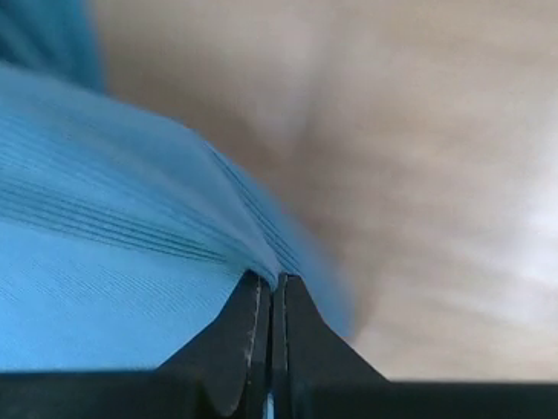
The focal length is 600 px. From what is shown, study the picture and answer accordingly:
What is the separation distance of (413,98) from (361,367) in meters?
0.116

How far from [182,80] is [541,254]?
4.99 inches

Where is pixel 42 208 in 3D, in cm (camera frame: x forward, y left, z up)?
(17.3, 6.8, 0.0)

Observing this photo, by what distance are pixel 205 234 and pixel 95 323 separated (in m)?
0.063

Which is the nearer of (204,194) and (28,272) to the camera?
(204,194)

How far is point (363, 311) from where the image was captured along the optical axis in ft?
0.654

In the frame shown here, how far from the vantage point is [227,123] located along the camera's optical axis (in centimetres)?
19.5

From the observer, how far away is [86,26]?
198mm

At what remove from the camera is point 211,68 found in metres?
0.192

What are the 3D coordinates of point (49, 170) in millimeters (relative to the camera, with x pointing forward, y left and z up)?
(164, 63, 11)

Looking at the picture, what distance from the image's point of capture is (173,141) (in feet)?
0.580

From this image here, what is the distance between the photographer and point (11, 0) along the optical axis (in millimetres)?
201

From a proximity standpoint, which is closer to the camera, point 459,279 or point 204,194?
point 204,194

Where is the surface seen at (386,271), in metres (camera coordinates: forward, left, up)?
(0.195, -0.035, -0.020)

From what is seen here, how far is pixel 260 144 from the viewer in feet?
0.638

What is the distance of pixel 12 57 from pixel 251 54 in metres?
0.083

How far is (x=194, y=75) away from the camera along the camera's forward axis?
0.636ft

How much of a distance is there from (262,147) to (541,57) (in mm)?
88

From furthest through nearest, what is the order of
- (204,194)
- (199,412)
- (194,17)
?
(194,17), (204,194), (199,412)

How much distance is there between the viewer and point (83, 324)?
0.666ft

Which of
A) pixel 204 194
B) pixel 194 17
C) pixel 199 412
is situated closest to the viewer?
pixel 199 412

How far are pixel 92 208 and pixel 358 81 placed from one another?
0.088 m
